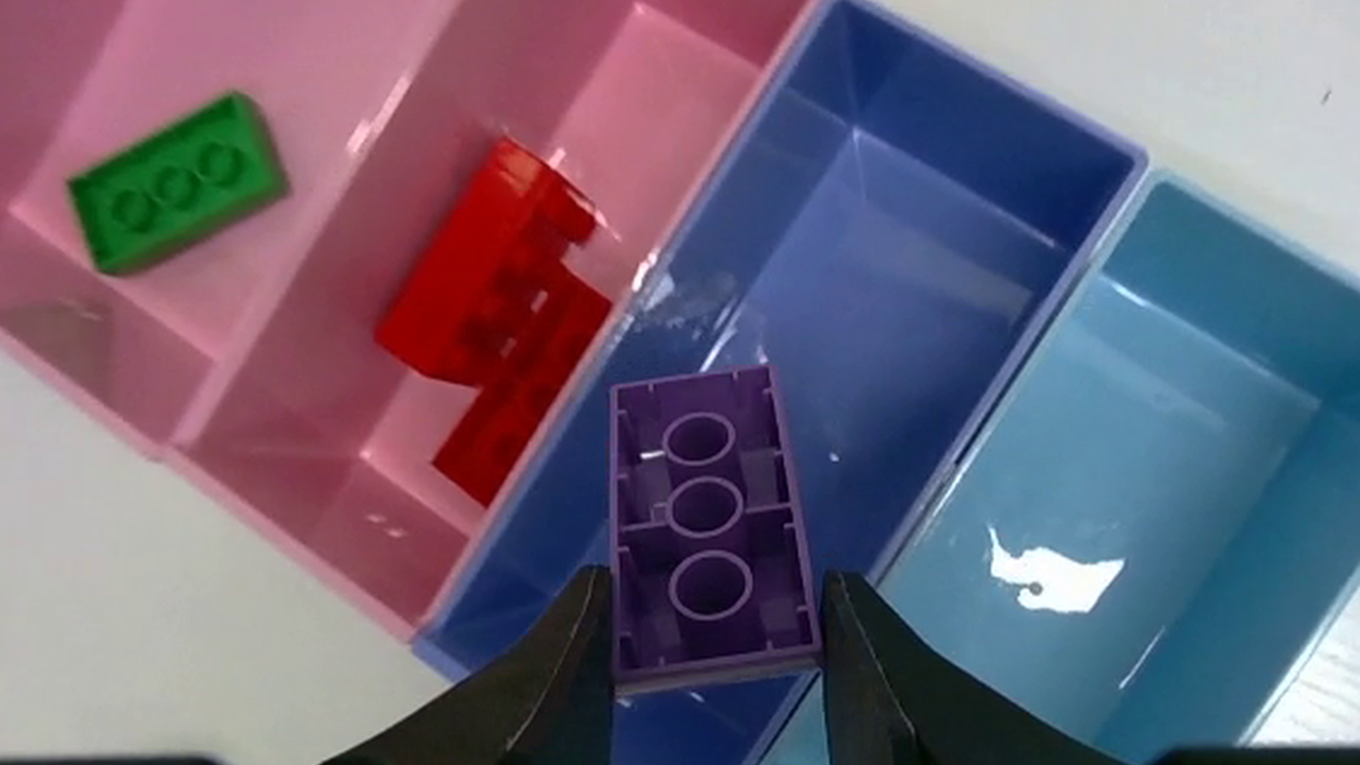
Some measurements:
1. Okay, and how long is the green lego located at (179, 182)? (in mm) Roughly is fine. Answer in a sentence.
Lengthwise, the green lego located at (179, 182) comes in at around 66 millimetres.
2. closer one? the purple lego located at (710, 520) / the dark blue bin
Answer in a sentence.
Between the purple lego located at (710, 520) and the dark blue bin, the one more in the foreground is the purple lego.
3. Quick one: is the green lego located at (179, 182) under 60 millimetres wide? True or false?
true
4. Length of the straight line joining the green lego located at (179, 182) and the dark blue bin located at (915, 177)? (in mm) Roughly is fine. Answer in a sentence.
The dark blue bin lies at a distance from the green lego located at (179, 182) of about 220 millimetres.
